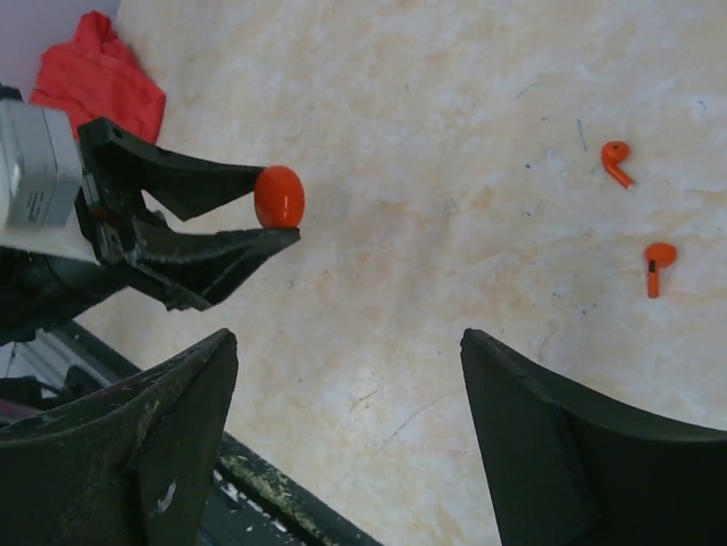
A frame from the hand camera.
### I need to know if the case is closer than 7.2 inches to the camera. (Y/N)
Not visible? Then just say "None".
N

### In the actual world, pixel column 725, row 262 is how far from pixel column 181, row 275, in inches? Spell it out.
twelve inches

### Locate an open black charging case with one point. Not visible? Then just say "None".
None

